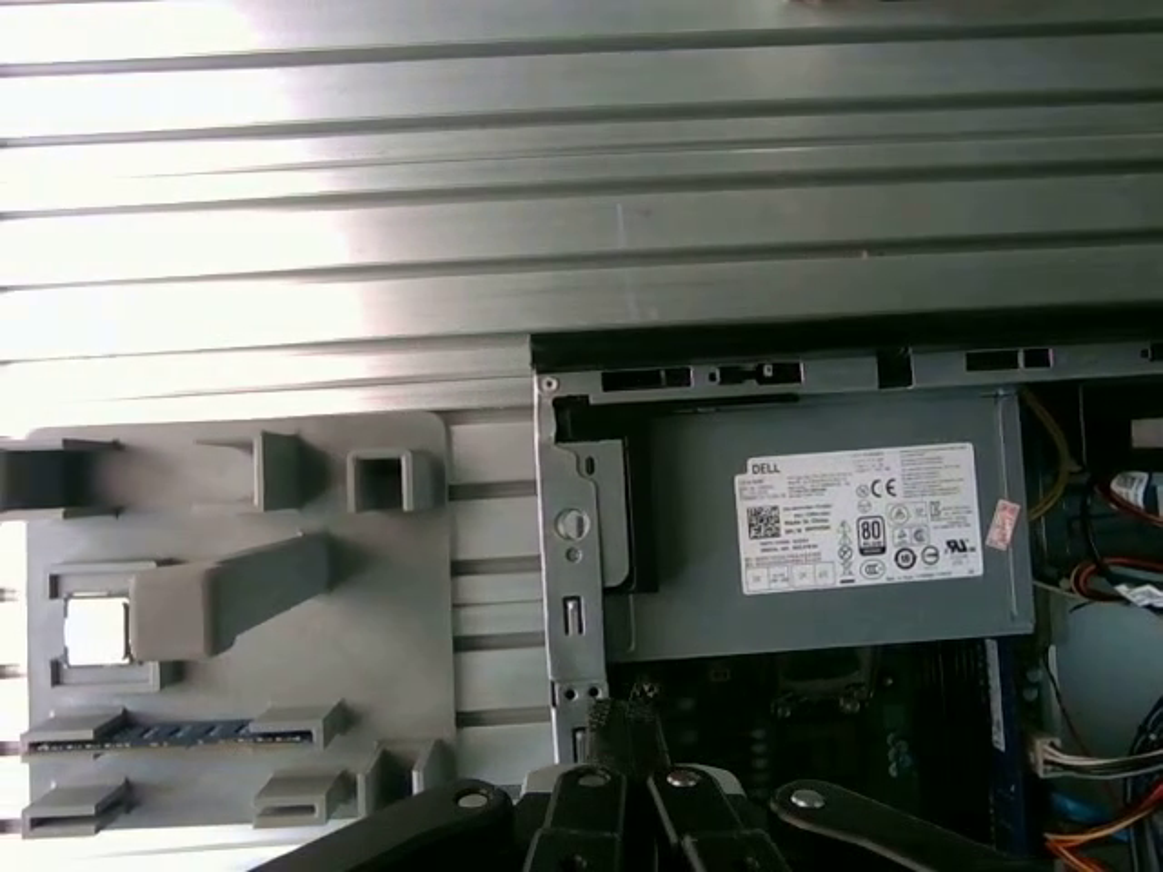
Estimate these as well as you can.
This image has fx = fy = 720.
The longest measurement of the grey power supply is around 5 in.
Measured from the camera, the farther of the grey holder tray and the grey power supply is the grey holder tray.
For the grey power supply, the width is 3 in.
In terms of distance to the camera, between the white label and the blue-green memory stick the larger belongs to the blue-green memory stick.
